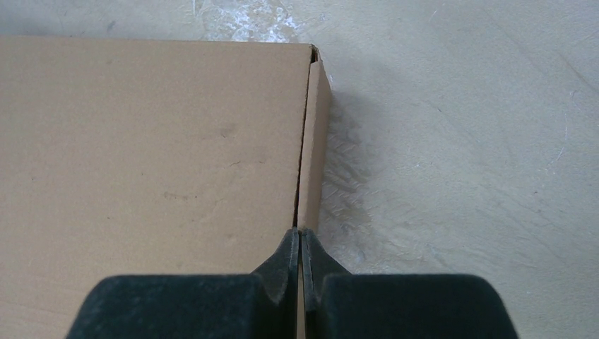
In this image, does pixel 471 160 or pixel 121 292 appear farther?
pixel 471 160

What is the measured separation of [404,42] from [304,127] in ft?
0.340

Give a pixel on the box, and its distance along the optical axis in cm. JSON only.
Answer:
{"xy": [141, 141], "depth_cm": 17.0}

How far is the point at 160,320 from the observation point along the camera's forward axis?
3.2cm

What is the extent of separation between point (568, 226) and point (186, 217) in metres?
0.224

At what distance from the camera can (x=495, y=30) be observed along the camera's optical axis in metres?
0.193

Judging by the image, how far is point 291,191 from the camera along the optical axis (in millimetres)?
154

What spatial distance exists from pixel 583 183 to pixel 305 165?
171mm

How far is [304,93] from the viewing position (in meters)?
0.155

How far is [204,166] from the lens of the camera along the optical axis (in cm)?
16.3

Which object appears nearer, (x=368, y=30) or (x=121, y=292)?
(x=121, y=292)

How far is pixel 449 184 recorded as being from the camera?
19.7 centimetres

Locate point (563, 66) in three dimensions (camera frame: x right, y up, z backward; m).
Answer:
(0.158, 0.065, -0.185)

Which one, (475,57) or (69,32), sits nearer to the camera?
(475,57)

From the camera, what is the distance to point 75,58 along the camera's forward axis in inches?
7.06

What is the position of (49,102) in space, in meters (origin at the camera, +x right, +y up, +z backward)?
(-0.154, 0.043, -0.182)

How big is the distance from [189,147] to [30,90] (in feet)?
0.369

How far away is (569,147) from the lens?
7.25 inches
